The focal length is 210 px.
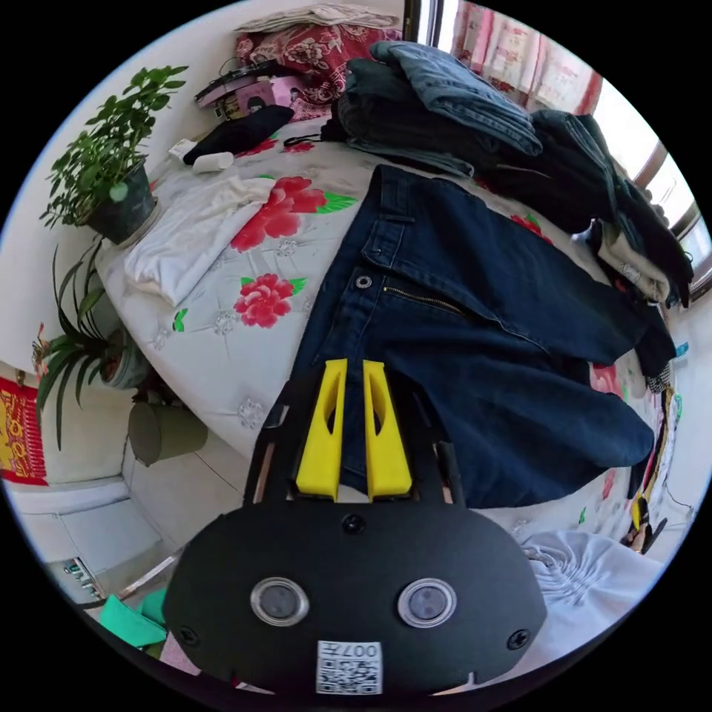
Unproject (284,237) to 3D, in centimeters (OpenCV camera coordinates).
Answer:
(-14.3, -22.8, 33.4)

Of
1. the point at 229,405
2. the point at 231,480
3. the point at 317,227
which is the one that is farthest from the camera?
the point at 231,480

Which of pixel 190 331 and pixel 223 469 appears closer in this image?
pixel 190 331

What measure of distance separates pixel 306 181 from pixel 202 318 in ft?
1.293

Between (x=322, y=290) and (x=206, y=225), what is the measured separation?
335mm

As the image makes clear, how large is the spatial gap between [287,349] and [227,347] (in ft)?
0.320

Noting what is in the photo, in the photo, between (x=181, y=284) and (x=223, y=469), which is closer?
(x=181, y=284)

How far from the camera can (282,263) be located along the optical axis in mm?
320

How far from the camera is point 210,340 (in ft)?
0.906

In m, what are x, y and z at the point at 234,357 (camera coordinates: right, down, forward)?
(-0.185, -0.004, 0.272)

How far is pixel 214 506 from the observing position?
994mm

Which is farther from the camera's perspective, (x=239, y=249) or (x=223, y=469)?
(x=223, y=469)

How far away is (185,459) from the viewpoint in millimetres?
1056

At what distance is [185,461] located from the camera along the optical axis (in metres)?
1.053

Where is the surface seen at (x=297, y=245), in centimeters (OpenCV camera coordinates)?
(-11.5, -20.6, 33.0)

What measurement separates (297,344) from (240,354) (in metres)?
0.088

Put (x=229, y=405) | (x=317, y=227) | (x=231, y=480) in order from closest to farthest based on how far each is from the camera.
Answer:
(x=229, y=405)
(x=317, y=227)
(x=231, y=480)

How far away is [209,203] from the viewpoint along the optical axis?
33.3cm

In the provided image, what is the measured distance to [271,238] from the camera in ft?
1.092

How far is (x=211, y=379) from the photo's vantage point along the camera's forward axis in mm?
264

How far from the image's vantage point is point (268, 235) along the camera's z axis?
0.335 meters

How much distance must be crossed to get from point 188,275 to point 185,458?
1482mm

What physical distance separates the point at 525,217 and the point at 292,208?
64.6cm
